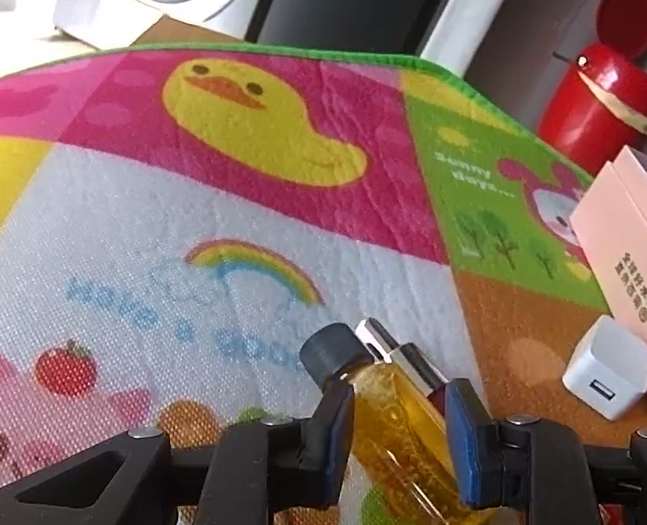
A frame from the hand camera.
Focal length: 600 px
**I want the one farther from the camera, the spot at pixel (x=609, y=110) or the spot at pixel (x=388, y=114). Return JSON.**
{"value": "spot at pixel (x=609, y=110)"}

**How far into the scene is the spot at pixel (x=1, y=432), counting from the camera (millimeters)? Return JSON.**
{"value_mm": 141}

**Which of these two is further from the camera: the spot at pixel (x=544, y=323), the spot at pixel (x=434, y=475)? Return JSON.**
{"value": "spot at pixel (x=544, y=323)"}

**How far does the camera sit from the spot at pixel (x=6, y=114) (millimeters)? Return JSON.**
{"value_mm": 254}

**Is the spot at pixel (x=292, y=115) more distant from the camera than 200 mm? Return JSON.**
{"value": true}

